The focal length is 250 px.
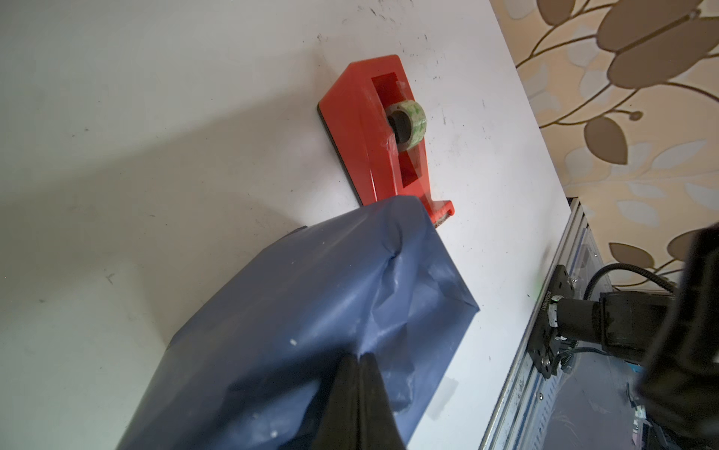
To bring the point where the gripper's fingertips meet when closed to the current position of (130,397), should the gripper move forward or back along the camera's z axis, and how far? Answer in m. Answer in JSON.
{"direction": "forward", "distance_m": 0.057}

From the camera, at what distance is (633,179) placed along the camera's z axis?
524 millimetres

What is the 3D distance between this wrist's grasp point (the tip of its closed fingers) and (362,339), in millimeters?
14

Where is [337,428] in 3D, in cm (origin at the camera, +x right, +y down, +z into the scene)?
(-0.5, 4.7, 6.1)

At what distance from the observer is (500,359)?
360 mm

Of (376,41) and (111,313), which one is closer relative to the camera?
(111,313)

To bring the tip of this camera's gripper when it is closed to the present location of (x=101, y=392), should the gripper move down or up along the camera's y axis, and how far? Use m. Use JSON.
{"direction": "down", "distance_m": 0.041}

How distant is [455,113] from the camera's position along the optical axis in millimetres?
369

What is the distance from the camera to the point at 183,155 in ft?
0.592

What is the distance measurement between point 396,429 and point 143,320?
0.176 meters

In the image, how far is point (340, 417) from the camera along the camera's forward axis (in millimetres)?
64

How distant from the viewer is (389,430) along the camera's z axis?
0.061 m

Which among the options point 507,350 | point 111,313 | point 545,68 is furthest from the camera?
point 545,68

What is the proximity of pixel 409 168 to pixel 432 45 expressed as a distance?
23.8 centimetres

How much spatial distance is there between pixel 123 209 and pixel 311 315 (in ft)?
0.527

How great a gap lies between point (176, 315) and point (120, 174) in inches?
3.67

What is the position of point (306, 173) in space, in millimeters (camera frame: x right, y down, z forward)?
(-47, -43, 231)

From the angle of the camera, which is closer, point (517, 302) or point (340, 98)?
point (340, 98)

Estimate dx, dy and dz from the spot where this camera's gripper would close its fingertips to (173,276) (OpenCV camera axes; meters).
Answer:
(-0.125, -0.017, 0.074)

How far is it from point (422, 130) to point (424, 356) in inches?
6.71

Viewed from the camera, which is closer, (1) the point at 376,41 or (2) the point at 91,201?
(2) the point at 91,201

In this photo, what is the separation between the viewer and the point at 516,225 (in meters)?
0.429

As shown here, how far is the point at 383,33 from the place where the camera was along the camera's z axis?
0.308 m

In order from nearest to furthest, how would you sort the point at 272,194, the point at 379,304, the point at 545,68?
the point at 379,304
the point at 272,194
the point at 545,68

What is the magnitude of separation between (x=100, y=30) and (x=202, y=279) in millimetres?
166

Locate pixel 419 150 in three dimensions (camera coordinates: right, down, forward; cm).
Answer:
(5.8, -6.4, 23.6)

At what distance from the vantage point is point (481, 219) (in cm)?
37.3
